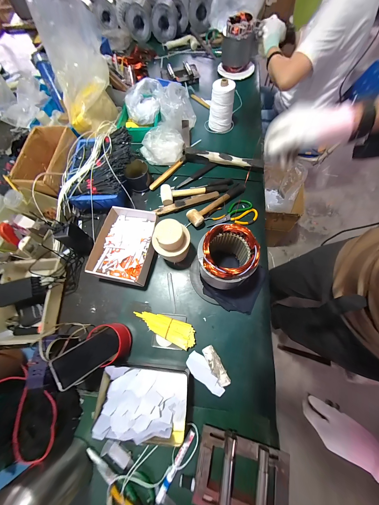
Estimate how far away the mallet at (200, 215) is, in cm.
65.0
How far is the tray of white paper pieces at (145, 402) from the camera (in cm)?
43.5
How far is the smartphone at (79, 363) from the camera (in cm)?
45.2
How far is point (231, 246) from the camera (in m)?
0.433
